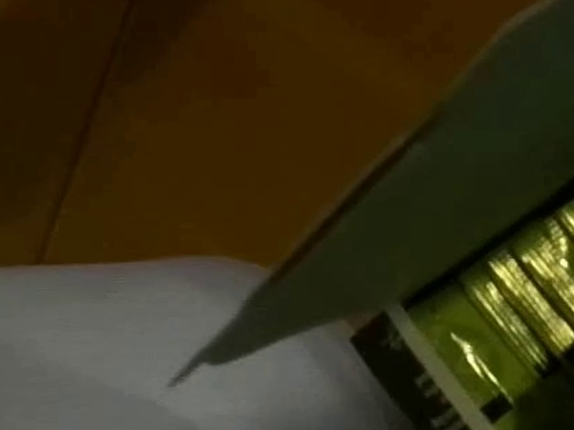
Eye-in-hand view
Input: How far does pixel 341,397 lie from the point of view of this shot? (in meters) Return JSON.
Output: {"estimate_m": 0.303}
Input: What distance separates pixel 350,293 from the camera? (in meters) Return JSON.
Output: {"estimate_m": 0.197}
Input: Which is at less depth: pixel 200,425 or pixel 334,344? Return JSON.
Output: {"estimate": "pixel 200,425"}
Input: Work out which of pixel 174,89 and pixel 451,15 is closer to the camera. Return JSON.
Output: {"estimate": "pixel 451,15"}
